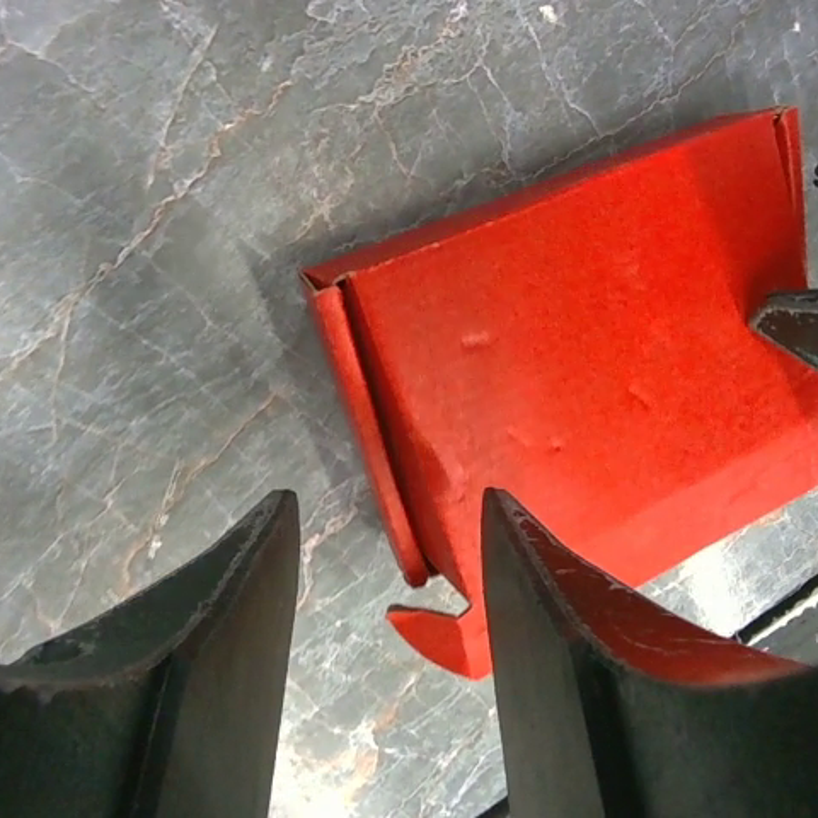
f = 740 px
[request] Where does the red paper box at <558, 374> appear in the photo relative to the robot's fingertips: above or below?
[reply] The red paper box at <558, 374> appears above the robot's fingertips in the photo.
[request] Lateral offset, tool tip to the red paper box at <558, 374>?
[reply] 3.9cm to the right or so.
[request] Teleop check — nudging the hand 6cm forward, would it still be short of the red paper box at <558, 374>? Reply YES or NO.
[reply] NO
